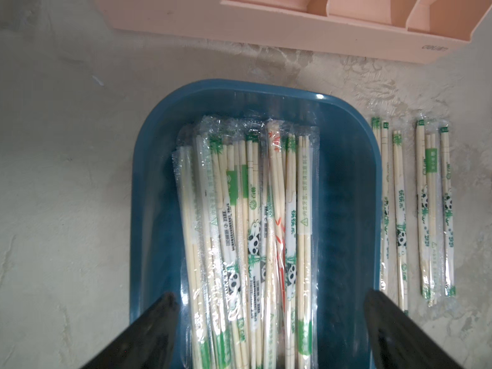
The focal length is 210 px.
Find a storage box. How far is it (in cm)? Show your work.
Pixel: (385, 34)
Endpoints: (146, 31), (473, 31)
Apparent span = 473 − 146 = 327 px
True span ≈ 29.5 cm
Depth = focal length × true span ÷ apparent span = 210 × 29.5 ÷ 327 = 18.9 cm
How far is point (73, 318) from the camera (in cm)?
15.8
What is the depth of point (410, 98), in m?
0.24
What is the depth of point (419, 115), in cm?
24.5
